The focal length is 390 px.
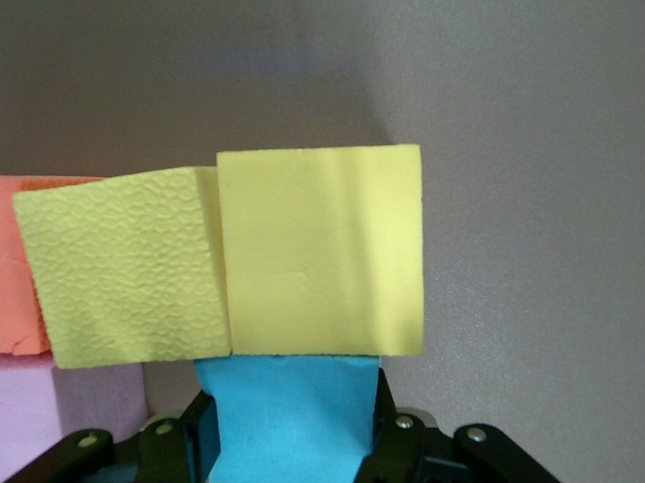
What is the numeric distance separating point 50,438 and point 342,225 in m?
0.13

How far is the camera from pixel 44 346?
0.13m

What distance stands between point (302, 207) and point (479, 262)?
9.7cm

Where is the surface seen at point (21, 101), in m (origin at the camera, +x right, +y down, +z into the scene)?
(-0.139, -0.065, 0.177)

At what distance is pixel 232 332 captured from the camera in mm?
119

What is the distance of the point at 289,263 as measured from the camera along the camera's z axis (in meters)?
0.11

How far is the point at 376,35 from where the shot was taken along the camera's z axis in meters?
0.16

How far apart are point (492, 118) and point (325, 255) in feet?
0.33

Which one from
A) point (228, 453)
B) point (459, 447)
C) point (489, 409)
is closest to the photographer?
point (459, 447)

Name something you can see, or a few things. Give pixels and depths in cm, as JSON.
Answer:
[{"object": "pink block", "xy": [71, 413], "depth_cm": 14.0}, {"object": "orange block", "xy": [17, 264], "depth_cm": 12.2}, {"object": "blue block", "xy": [287, 407], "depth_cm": 12.0}]

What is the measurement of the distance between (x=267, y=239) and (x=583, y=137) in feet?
0.45

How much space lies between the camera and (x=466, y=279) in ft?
0.57

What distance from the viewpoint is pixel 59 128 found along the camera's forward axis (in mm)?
178

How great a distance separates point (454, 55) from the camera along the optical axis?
0.16 meters

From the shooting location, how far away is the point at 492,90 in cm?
16.0

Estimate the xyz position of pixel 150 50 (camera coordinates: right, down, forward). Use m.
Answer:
(-0.076, -0.084, 0.169)

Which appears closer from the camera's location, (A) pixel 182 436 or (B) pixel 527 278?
(A) pixel 182 436
